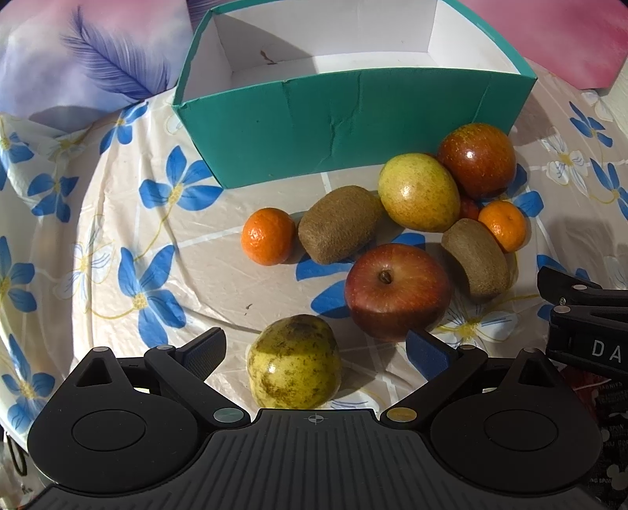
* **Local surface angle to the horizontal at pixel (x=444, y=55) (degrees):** 88 deg
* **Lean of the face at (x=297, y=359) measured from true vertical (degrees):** 83 deg
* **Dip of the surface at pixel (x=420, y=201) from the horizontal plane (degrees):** 41 deg
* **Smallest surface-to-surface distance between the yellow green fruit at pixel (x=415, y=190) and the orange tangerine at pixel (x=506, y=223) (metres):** 0.027 m
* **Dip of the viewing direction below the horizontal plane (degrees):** 69 deg
